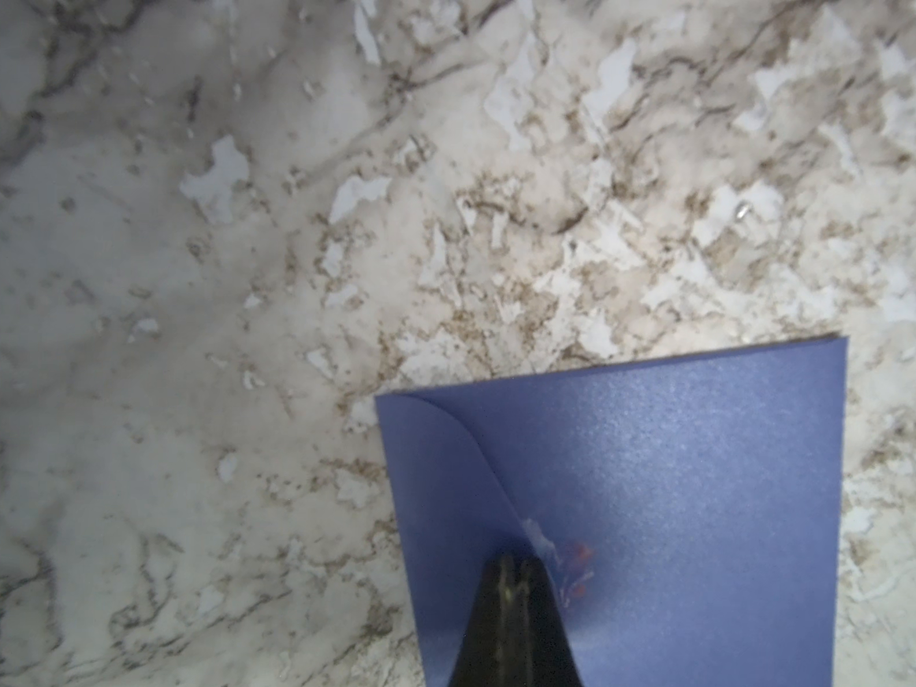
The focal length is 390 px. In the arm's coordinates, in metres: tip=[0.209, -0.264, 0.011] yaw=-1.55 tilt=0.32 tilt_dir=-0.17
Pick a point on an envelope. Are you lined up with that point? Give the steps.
Envelope: at (652, 472)
Where the gripper would land: (504, 564)
Error right in the image: about 0.036 m
Error up in the image: about 0.024 m
Image right, in the arm's axes = (cos(yaw), sin(yaw)) = (cos(-1.55), sin(-1.55)) = (0.021, -1.000)
Image up, in the arm's axes = (-sin(yaw), cos(yaw)) = (1.000, 0.021)
Move = error right * image right + error up * image up = 0.036 * (0.021, -1.000) + 0.024 * (1.000, 0.021) = (0.025, -0.035) m
New position = tip + move = (0.209, -0.264) + (0.025, -0.035) = (0.234, -0.299) m
Length of the move = sqrt(0.025^2 + (-0.035)^2) = 0.043 m
Lined up (within 0.02 m)? 0.043 >= 0.02, so no
